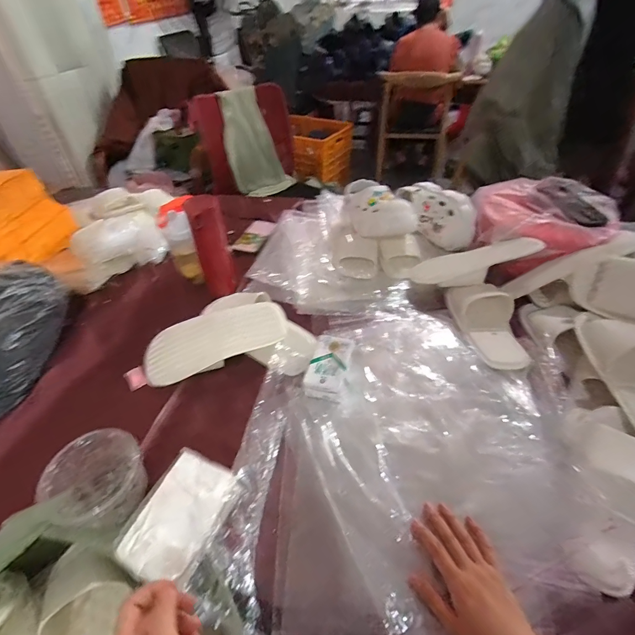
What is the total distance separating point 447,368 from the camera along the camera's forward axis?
1.903ft

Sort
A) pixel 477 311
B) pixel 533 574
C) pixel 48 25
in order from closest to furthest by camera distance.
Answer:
pixel 533 574, pixel 477 311, pixel 48 25

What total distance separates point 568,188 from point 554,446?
60.8cm

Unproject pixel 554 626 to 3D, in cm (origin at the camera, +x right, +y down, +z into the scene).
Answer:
(25.4, 33.1, 38.0)

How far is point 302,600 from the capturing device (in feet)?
1.33

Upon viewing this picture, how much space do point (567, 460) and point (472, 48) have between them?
2.48 meters

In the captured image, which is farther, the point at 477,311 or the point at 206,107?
the point at 206,107

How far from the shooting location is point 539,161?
1290 mm

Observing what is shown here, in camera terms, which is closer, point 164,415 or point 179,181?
point 164,415

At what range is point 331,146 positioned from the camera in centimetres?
207.9

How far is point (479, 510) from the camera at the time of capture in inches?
18.15

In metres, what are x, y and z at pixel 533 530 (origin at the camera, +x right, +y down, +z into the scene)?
(0.269, 0.266, 0.442)

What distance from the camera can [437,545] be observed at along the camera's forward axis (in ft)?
1.38

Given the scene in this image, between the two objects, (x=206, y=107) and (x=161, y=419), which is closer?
(x=161, y=419)

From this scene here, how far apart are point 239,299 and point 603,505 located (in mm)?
624

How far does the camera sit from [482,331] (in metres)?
0.67

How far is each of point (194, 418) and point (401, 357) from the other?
0.37 meters

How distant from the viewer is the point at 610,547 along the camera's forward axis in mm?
420

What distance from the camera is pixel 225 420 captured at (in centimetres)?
62.1

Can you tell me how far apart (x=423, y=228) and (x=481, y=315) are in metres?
0.30

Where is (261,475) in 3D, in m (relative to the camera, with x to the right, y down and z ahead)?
(-0.078, 0.221, 0.496)

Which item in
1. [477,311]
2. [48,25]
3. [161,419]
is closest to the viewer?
[161,419]

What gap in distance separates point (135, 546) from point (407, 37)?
228.6 centimetres
